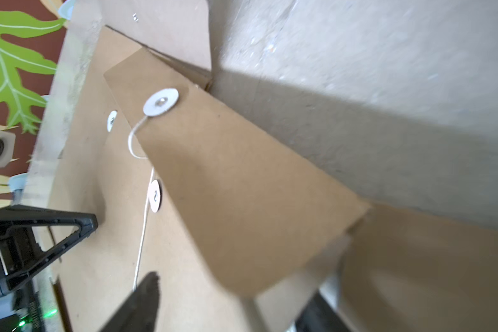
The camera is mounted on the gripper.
up or down in the cam view to aim at the white closure disc at x=163, y=98
Return JSON. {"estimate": "up"}
Looking at the gripper, is the white closure disc at x=163, y=98 off to its left or its right? Return JSON. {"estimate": "left"}
camera to the white closure disc at x=163, y=98 distance pls
In mm, please. Return JSON. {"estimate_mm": 130}
